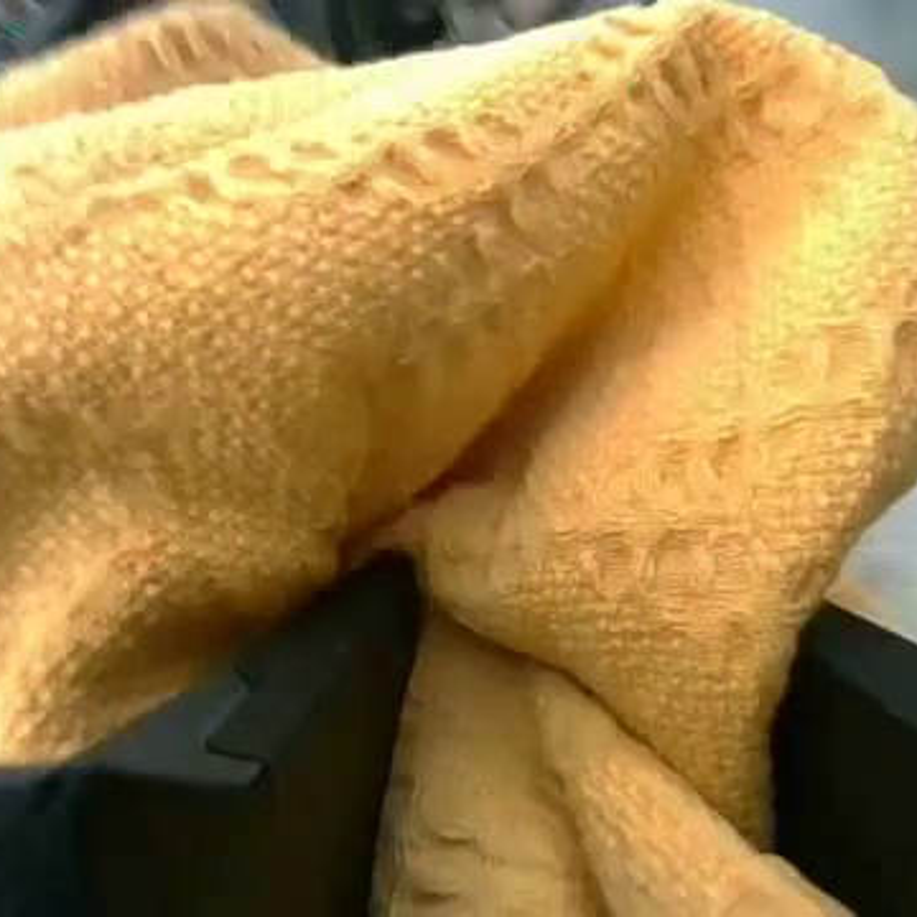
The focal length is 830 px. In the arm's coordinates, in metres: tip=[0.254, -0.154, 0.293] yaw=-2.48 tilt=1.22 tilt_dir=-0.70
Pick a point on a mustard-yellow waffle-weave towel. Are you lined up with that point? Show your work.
Mustard-yellow waffle-weave towel: at (500, 411)
Spot straight below the gripper: (551, 600)
Offset right in the image ≈ 0.008 m (as if seen from straight overhead; perspective puts the point's pixel left of the landing spot)
Offset up in the image ≈ 0.005 m
Image right, in the arm's axes = (cos(yaw), sin(yaw)) = (cos(-2.48), sin(-2.48)) = (-0.789, -0.614)
Image up, in the arm's axes = (-sin(yaw), cos(yaw)) = (0.614, -0.789)
Move = offset right × image right + offset up × image up = 0.008 × (-0.789, -0.614) + 0.005 × (0.614, -0.789) = (-0.003, -0.009) m
New position = tip + move = (0.254, -0.154) + (-0.003, -0.009) = (0.251, -0.163) m
Distance to move = √((-0.003)² + (-0.009)²) = 0.009 m
Lined up (within 0.02 m)? 0.009 < 0.02, so yes
